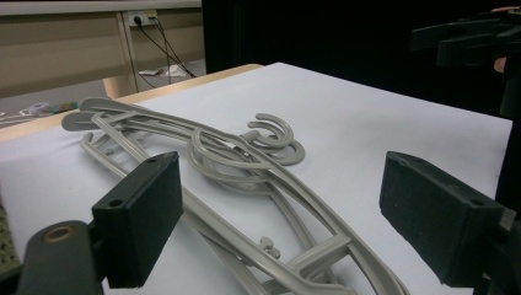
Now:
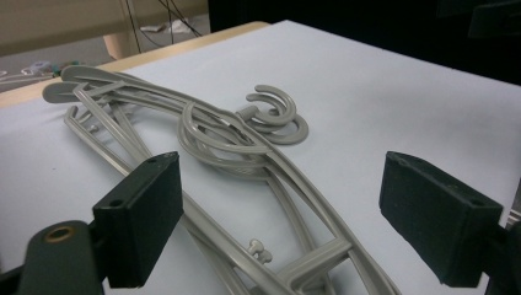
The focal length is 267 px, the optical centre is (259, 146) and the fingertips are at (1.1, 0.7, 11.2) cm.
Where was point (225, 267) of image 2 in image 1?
[238, 264]
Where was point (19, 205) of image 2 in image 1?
[38, 220]
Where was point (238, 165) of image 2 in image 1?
[243, 180]
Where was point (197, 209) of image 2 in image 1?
[206, 209]
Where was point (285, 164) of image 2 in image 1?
[287, 176]
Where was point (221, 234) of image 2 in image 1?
[234, 232]
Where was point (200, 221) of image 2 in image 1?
[212, 221]
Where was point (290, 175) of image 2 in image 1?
[292, 185]
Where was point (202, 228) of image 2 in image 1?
[214, 227]
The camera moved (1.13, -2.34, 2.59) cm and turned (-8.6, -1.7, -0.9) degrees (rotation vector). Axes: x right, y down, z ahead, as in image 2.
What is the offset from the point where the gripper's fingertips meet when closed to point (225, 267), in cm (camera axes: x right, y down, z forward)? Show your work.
In image 1: (238, 264)
Lens distortion: small
Corrected for the turn = (238, 264) rotated by (8.6, 1.7, 0.9) degrees = (245, 218)
Parallax in y = 218 − 267 = -49 px
Pixels from centre = 218 − 146 = 72 px
Depth = (focal length × move down − pixels from centre × move ahead) ÷ parallax = (267 × (-2.34) − 72 × 2.59) ÷ (-49) = (-624.78 − 186.48) ÷ (-49) = -811.26 ÷ (-49) = 16.6 cm
Right of the camera = (x − centre x) × depth ÷ focal length = (225 − 259) × 16.6 ÷ 267 = -2.1 cm
Down from the camera = (y − centre y) × depth ÷ focal length = (267 − 146) × 16.6 ÷ 267 = 7.5 cm
Offset = (right, down, depth) − fingertips = (-2.1, 7.5, 16.6) − (1.1, 0.7, 11.2) = (-3.2, 6.8, 5.4) cm
Would the fingertips close on that exact spot? no
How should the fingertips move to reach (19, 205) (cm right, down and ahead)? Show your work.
In image 1: (38, 220)
Lens distortion: small
Corrected for the turn = (38, 220) rotated by (8.6, 1.7, 0.9) degrees = (56, 174)
Parallax in x = 56 − 19 = 37 px
Pixels from centre = 56 − 259 = -203 px
Depth = (focal length × move right − pixels from centre × move ahead) ÷ parallax = (267 × 1.13 − (-203) × 2.59) ÷ 37 = (301.71 − (-525.77)) ÷ 37 = 827.48 ÷ 37 = 22.4 cm
Right of the camera ≈ -20.4 cm
Down from the camera ≈ 5.0 cm
Offset = (right, down, depth) − fingertips = (-20.4, 5.0, 22.4) − (1.1, 0.7, 11.2) = (-21.5, 4.3, 11.2) cm
Would the fingertips close on that exact spot? no
